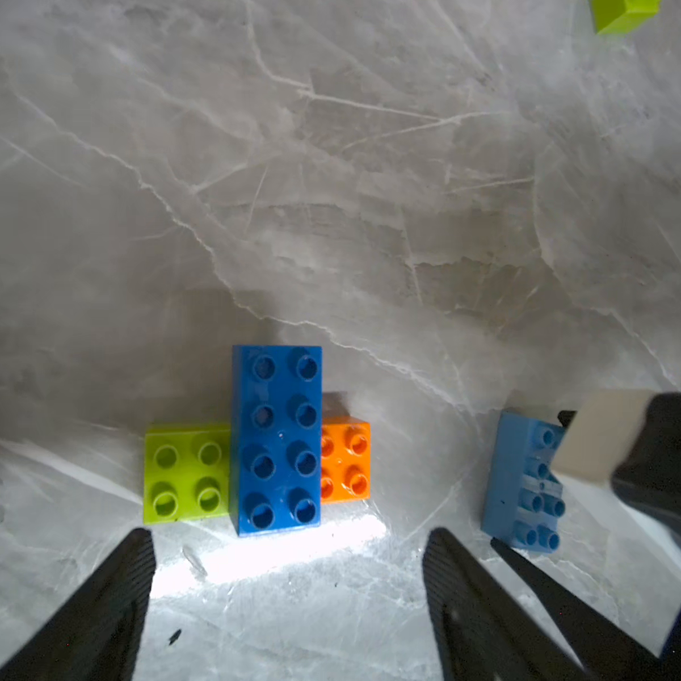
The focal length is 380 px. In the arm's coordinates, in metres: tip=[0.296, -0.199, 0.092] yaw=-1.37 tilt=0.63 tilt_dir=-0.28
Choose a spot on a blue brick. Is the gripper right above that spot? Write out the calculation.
Blue brick: at (277, 440)
Where the gripper would land: (250, 498)
Offset right in the image: about 0.010 m
Offset up in the image: about 0.018 m
Image right, in the arm's axes = (cos(yaw), sin(yaw)) = (cos(-1.37), sin(-1.37)) = (0.199, -0.980)
Image up, in the arm's axes = (-sin(yaw), cos(yaw)) = (0.980, 0.199)
Move = offset right * image right + offset up * image up = 0.010 * (0.199, -0.980) + 0.018 * (0.980, 0.199) = (0.020, -0.006) m
Target = tip + move = (0.296, -0.199) + (0.020, -0.006) = (0.316, -0.205) m
Distance to move = sqrt(0.020^2 + (-0.006)^2) = 0.021 m
Lined up (within 0.02 m)? 0.021 >= 0.02, so no
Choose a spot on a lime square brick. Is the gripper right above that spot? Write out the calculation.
Lime square brick: at (186, 473)
Where the gripper would land: (250, 498)
Offset right in the image: about -0.020 m
Offset up in the image: about 0.005 m
Image right, in the arm's axes = (cos(yaw), sin(yaw)) = (cos(-1.37), sin(-1.37)) = (0.199, -0.980)
Image up, in the arm's axes = (-sin(yaw), cos(yaw)) = (0.980, 0.199)
Move = offset right * image right + offset up * image up = -0.020 * (0.199, -0.980) + 0.005 * (0.980, 0.199) = (0.001, 0.021) m
Target = tip + move = (0.296, -0.199) + (0.001, 0.021) = (0.297, -0.178) m
Distance to move = sqrt(0.001^2 + 0.021^2) = 0.021 m
Lined up (within 0.02 m)? 0.021 >= 0.02, so no
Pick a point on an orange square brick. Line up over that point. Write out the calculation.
Orange square brick: at (344, 461)
Where the gripper would land: (250, 498)
Offset right in the image: about 0.046 m
Offset up in the image: about 0.005 m
Image right, in the arm's axes = (cos(yaw), sin(yaw)) = (cos(-1.37), sin(-1.37)) = (0.199, -0.980)
Image up, in the arm's axes = (-sin(yaw), cos(yaw)) = (0.980, 0.199)
Move = offset right * image right + offset up * image up = 0.046 * (0.199, -0.980) + 0.005 * (0.980, 0.199) = (0.014, -0.044) m
Target = tip + move = (0.296, -0.199) + (0.014, -0.044) = (0.310, -0.243) m
Distance to move = sqrt(0.014^2 + (-0.044)^2) = 0.046 m
Lined up to begin with (within 0.02 m)? 0.046 >= 0.02, so no
